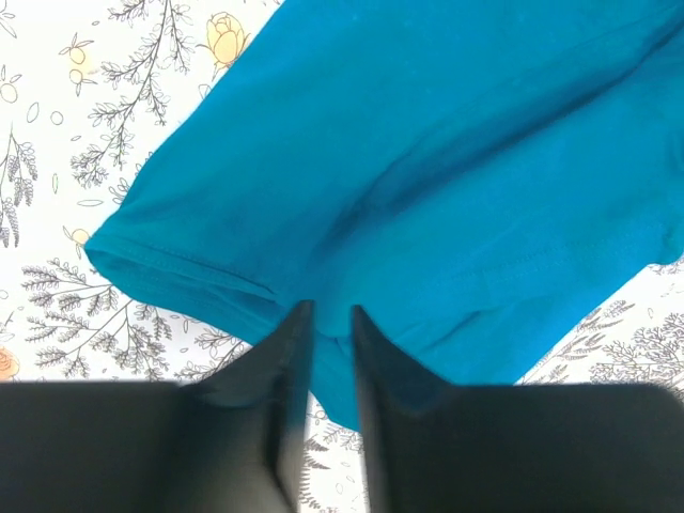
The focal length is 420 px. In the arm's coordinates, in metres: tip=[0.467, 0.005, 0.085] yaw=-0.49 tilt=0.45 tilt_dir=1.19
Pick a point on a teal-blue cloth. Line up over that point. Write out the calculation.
Teal-blue cloth: at (460, 168)
Going straight down, the gripper lands at: (338, 241)
Offset right in the picture ≈ 0.056 m
Offset up in the picture ≈ 0.038 m
Picture right, in the arm's axes = (cos(yaw), sin(yaw)) = (cos(-0.49), sin(-0.49)) = (0.882, -0.471)
Picture up, in the arm's axes = (-sin(yaw), cos(yaw)) = (0.471, 0.882)
Move = offset right · picture right + offset up · picture up = 0.056 · (0.882, -0.471) + 0.038 · (0.471, 0.882) = (0.067, 0.007) m
Goal = tip + move = (0.467, 0.005) + (0.067, 0.007) = (0.534, 0.012) m
Length of the move = √(0.067² + 0.007²) = 0.067 m
Lined up already (within 0.02 m)? 0.067 ≥ 0.02, so no
